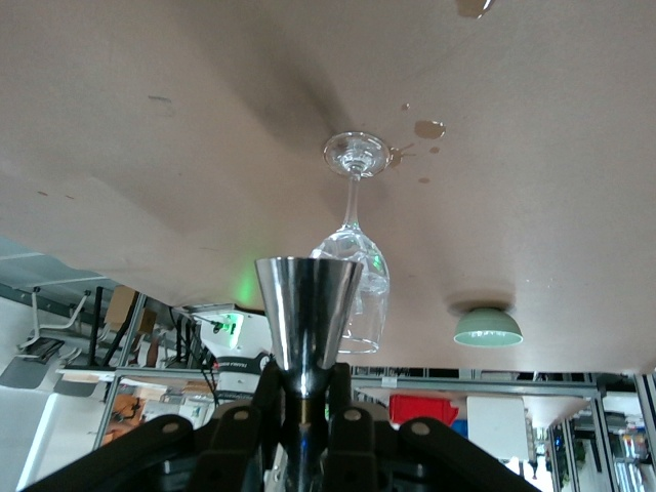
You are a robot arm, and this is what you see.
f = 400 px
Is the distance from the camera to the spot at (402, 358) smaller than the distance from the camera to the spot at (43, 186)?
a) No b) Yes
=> a
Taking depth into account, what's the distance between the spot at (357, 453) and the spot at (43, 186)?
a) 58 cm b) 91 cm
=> a
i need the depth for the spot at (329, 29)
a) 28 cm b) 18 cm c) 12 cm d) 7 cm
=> a
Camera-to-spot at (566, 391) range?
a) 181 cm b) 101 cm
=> a
